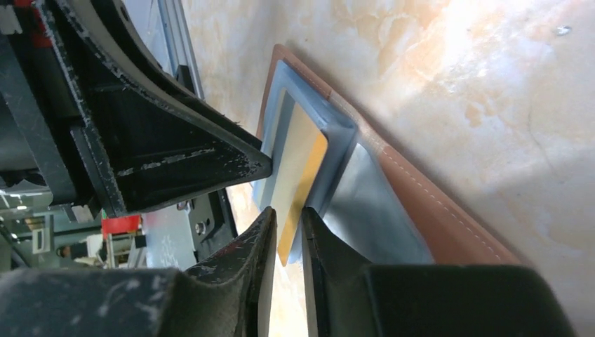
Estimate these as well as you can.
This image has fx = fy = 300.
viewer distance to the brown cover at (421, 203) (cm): 11.3
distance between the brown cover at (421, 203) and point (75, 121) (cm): 14.6
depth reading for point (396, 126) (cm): 12.1
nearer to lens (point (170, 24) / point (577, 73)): point (577, 73)
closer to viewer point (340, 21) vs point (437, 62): point (437, 62)
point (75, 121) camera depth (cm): 12.8
